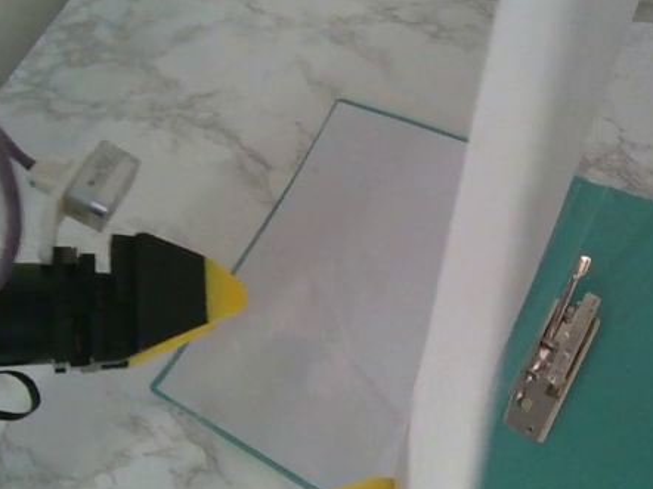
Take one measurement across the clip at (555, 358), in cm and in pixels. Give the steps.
Physical size ≈ 11.1 cm
Edges: (520, 431), (587, 293)
Apparent size = sqrt((587 - 520)^2 + (431 - 293)^2) = 153 px
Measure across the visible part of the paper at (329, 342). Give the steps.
Physical size ≈ 30.2 cm
Edges: (258, 453), (459, 141)
Apparent size = sqrt((459 - 258)^2 + (453 - 141)^2) = 371 px
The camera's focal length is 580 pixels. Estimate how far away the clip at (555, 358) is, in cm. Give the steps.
Depth = focal length * physical size / apparent size = 580 * 11.1 / 153 = 42.1 cm
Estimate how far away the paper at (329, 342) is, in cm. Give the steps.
Depth = focal length * physical size / apparent size = 580 * 30.2 / 371 = 47.2 cm
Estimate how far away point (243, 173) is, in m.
0.542
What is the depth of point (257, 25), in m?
0.619
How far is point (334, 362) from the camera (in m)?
0.445
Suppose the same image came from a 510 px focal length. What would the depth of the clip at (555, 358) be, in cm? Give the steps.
Depth = focal length * physical size / apparent size = 510 * 11.1 / 153 = 37.0 cm
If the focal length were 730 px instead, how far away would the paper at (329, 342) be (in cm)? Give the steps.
Depth = focal length * physical size / apparent size = 730 * 30.2 / 371 = 59.4 cm
